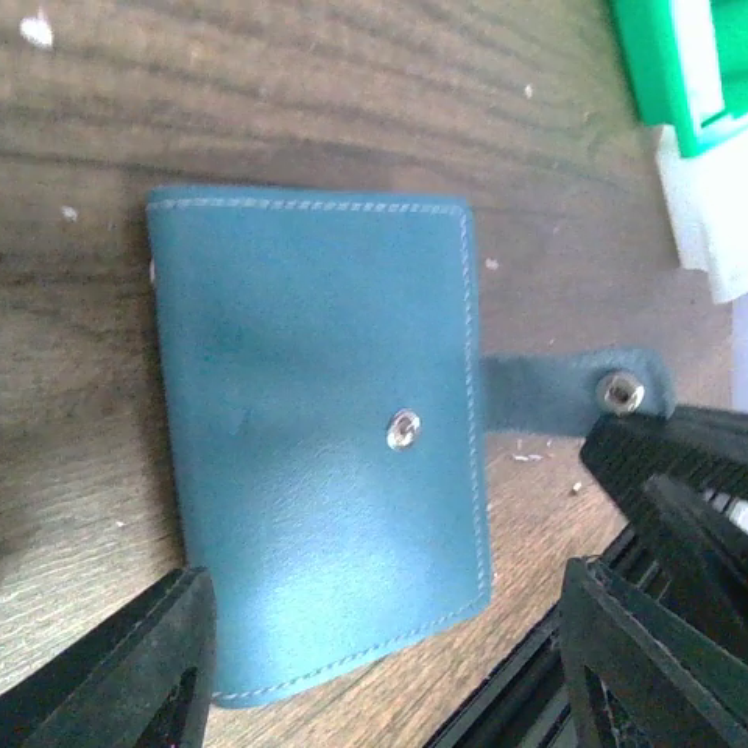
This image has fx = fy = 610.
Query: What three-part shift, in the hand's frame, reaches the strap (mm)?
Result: 36 to the right, 6 up and 61 forward
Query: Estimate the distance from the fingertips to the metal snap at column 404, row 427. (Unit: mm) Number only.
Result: 51
